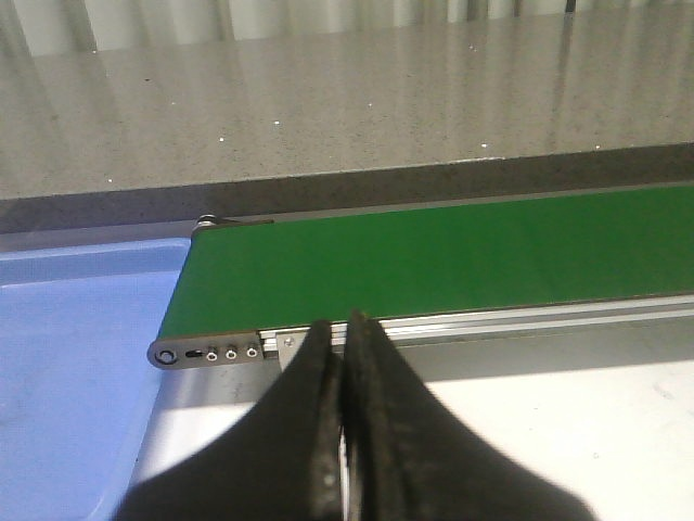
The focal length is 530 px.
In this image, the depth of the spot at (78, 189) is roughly 54.8 cm.
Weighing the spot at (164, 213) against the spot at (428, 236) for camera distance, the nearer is the spot at (428, 236).
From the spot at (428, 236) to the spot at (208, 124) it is 36.1 cm.
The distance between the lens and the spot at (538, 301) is 38.7 cm.
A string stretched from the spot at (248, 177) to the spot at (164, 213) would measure 9.9 cm.
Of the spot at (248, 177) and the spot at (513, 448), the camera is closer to the spot at (513, 448).
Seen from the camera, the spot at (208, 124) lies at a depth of 68.6 cm.
